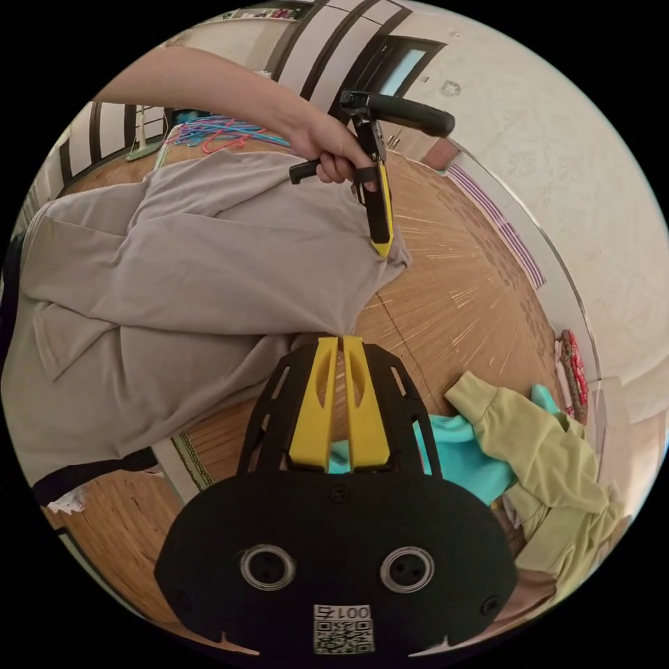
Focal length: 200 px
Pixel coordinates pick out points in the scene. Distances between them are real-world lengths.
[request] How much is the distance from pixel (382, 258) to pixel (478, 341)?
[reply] Approximately 276 mm.
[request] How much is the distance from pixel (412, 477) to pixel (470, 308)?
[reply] Approximately 465 mm.
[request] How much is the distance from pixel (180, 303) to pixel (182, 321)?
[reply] Approximately 20 mm.
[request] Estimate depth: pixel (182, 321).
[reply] Approximately 147 mm.
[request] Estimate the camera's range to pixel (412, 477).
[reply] Approximately 47 mm.
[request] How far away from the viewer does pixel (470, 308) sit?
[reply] Approximately 392 mm.
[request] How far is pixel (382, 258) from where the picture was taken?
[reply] Approximately 292 mm.
